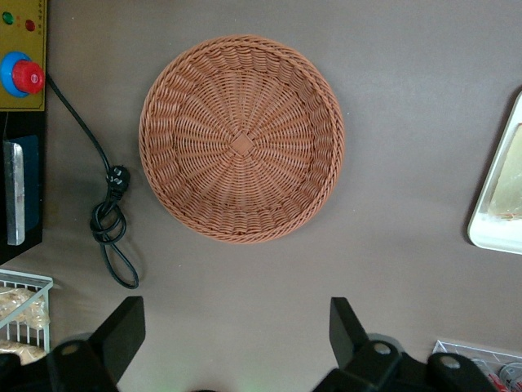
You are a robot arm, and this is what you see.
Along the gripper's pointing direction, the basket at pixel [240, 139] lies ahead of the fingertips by 33.9 centimeters.
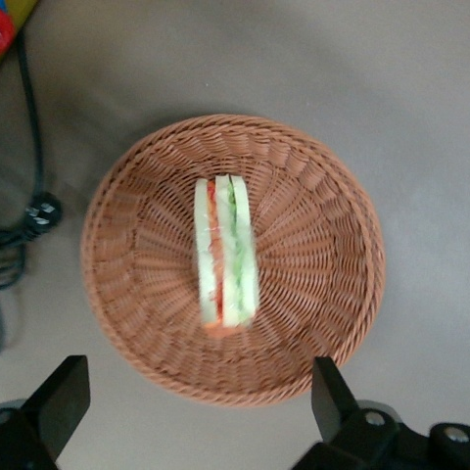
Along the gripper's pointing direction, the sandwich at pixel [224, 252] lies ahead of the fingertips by 16.1 centimeters.
